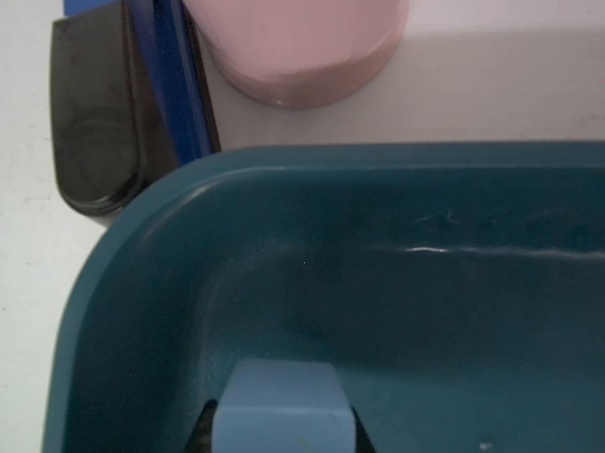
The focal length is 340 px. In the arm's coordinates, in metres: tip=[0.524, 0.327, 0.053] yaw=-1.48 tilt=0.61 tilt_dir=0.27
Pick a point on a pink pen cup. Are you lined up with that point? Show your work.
Pink pen cup: pixel (298, 12)
Spot straight below the gripper: (288, 424)
Error right in the picture ≈ 0.004 m
Error up in the picture ≈ 0.108 m
Picture right, in the arm's axes = (cos(yaw), sin(yaw)) = (cos(-1.48), sin(-1.48)) = (0.091, -0.996)
Picture up, in the arm's axes = (-sin(yaw), cos(yaw)) = (0.996, 0.091)
Move = error right × picture right + error up × picture up = 0.004 × (0.091, -0.996) + 0.108 × (0.996, 0.091) = (0.108, 0.006) m
Target = tip + move = (0.524, 0.327) + (0.108, 0.006) = (0.632, 0.333) m
Length of the move = √(0.108² + 0.006²) = 0.108 m
Lined up (within 0.02 m)? 0.108 ≥ 0.02, so no
